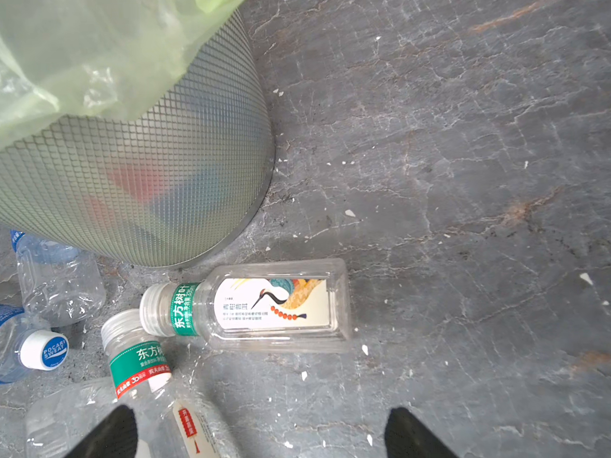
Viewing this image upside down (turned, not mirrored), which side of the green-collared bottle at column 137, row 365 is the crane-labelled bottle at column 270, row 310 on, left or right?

left

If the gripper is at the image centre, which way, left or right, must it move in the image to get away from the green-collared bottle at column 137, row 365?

right

